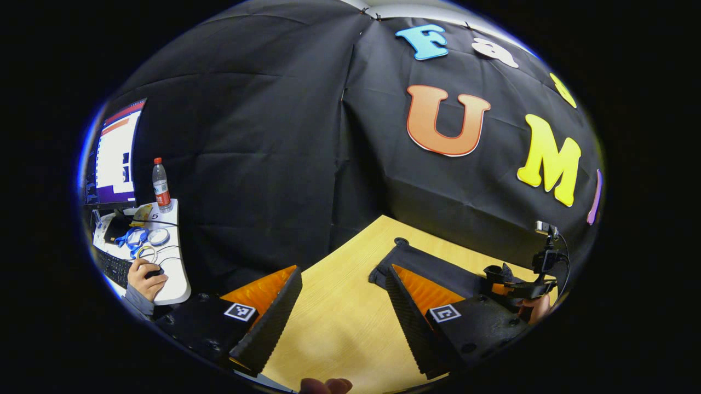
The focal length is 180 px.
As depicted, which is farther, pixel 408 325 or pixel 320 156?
pixel 320 156

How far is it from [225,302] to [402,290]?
11.1cm

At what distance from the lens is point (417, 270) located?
446 millimetres

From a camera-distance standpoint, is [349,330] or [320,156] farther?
[320,156]

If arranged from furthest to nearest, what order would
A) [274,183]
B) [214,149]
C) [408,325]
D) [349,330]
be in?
[274,183] > [214,149] > [349,330] > [408,325]

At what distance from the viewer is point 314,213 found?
836 mm

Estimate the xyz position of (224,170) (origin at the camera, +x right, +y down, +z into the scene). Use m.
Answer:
(-0.483, -0.128, 0.542)

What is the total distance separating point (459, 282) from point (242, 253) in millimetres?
916

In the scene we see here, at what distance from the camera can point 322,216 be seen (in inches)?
34.25

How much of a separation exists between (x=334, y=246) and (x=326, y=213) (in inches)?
9.49

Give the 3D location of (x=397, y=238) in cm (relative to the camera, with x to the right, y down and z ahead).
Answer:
(17.4, 16.1, 61.4)

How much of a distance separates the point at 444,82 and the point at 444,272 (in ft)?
2.651

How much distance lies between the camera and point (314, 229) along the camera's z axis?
2.852ft

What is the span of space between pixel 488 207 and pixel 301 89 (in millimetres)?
918

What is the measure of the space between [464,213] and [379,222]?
0.356m

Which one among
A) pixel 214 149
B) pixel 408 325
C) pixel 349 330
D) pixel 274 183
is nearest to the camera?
pixel 408 325

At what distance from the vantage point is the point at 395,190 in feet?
2.333

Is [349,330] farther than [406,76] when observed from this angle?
No

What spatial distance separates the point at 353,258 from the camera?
47.5cm

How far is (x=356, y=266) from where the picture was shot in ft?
1.451

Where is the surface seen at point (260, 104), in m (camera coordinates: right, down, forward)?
(-0.337, -0.411, 0.510)

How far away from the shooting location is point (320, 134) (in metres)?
0.699

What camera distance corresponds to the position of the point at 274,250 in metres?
0.786
